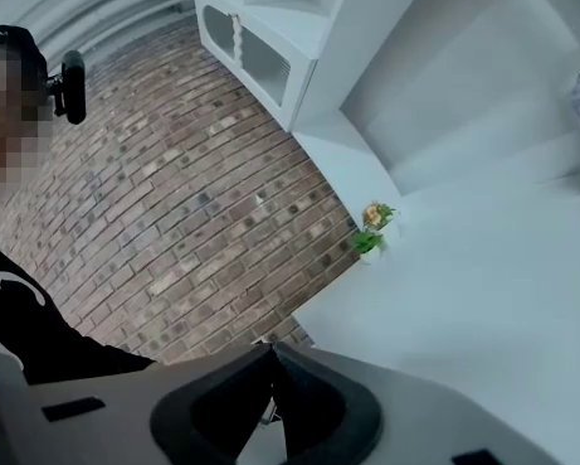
Estimate the distance from the camera to the point at <268, 309>. (Unit: cm)
67.1 cm.
From the camera's point of view, which is nearer: the point at <240, 160> or the point at <403, 110>?
The point at <403, 110>.
Estimate how far from the lens the point at <327, 95> is. (Unit: cm)
55.1 cm.
Estimate the camera's range to the point at <352, 105>. (Unit: cm)
65.6 cm.
Estimate the camera's range to the point at <329, 229>. (Unit: cm)
76.6 cm.
How far off is the point at <360, 80> from whoever took this picture (cm)?
56.1 cm.
